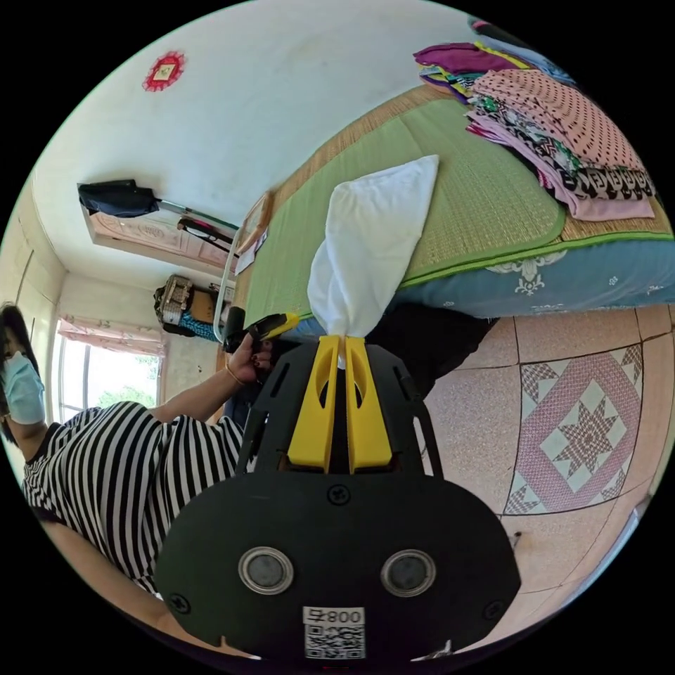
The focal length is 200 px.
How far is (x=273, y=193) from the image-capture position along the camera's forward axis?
1045 millimetres

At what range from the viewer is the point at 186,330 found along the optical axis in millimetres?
2419

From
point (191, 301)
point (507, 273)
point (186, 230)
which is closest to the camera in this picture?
point (507, 273)

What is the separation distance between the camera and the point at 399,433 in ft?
0.22

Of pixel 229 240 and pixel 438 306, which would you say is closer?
pixel 438 306

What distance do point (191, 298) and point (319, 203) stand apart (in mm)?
2409

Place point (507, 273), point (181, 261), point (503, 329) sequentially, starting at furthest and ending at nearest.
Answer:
1. point (181, 261)
2. point (503, 329)
3. point (507, 273)

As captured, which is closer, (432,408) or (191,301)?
(432,408)

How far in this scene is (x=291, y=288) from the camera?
63.7cm

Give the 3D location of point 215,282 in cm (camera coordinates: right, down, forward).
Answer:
(-165.1, -81.3, 224.8)

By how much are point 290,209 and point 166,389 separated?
126.11 inches

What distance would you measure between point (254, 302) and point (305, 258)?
1.305 feet

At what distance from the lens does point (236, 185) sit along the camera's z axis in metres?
0.95

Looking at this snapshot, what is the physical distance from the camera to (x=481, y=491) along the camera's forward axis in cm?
53.5

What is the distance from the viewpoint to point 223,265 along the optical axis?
6.624 ft

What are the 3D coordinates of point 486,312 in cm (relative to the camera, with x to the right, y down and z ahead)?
(33.1, -7.0, 36.8)

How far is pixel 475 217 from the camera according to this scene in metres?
0.25

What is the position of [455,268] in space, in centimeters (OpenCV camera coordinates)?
(18.6, -11.9, 27.1)

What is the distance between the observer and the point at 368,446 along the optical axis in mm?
63

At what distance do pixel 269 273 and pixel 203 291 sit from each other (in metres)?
2.37

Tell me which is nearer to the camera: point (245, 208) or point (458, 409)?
point (458, 409)

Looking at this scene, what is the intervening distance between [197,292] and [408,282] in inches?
112.91

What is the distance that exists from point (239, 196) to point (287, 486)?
1.61 meters
